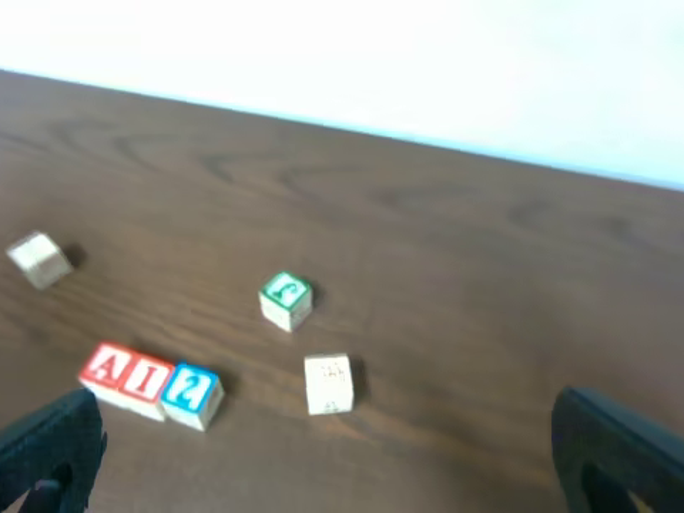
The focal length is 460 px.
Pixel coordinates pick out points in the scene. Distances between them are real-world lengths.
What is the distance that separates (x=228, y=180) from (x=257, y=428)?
0.266 m

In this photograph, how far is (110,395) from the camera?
0.305 metres

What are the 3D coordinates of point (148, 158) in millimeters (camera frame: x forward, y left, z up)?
(500, 214, 108)

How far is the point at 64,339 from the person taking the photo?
13.89 inches

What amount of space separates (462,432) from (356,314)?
0.118 m

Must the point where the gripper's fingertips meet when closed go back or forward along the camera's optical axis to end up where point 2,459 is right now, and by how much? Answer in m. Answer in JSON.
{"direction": "back", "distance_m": 0.030}

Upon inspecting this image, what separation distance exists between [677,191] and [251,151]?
459mm

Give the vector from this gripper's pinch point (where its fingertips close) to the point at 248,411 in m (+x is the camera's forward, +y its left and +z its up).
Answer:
(0.230, 0.061, -0.075)

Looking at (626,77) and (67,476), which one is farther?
(626,77)

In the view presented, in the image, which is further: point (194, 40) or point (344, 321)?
point (194, 40)

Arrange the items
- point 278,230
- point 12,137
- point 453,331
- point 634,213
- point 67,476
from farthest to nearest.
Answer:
point 12,137
point 634,213
point 278,230
point 453,331
point 67,476

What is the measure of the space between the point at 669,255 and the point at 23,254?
57.2 centimetres

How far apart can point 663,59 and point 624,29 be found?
4.8 cm

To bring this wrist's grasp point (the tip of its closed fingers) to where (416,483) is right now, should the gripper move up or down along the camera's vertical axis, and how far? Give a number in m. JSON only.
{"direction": "down", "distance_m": 0.112}

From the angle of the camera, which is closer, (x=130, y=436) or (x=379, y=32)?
(x=130, y=436)

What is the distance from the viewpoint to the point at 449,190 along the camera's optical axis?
0.487m

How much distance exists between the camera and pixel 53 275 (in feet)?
1.249

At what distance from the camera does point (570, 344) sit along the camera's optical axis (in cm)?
37.4

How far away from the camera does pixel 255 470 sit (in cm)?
30.0

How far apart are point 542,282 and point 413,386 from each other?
0.520 ft

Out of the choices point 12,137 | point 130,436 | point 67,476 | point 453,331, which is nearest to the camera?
point 67,476

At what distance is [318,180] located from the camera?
1.602 feet

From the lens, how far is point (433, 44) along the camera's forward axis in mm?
483

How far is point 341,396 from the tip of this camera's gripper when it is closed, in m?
0.221

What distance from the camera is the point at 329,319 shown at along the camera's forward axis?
0.378 metres

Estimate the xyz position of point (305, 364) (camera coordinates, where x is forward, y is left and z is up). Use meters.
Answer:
(0.350, 0.028, -0.082)

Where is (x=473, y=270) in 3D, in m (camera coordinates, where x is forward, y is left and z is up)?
(0.419, -0.117, -0.012)
